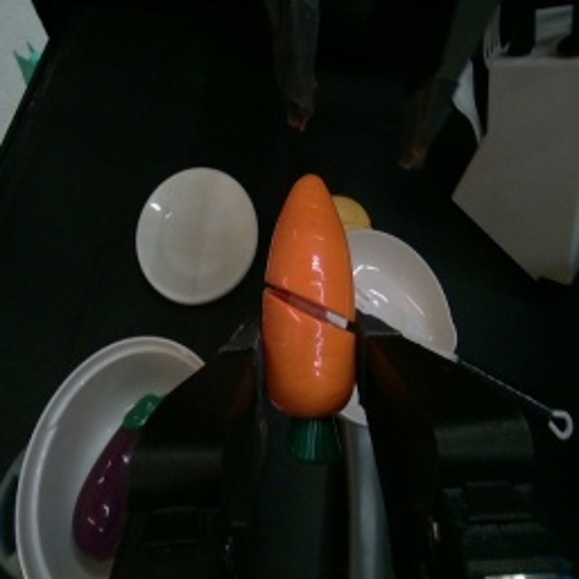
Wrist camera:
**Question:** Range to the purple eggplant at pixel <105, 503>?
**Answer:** 21 cm

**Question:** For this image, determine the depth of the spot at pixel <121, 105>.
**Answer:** 37 cm

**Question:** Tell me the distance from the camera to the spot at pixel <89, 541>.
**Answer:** 21 cm

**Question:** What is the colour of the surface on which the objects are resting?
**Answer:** Black

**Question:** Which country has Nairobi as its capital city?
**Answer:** Kenya

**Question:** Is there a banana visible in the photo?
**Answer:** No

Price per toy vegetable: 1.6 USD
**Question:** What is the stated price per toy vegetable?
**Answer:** 1.6 USD

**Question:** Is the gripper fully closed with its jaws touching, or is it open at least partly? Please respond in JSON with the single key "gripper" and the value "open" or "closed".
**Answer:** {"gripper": "open"}

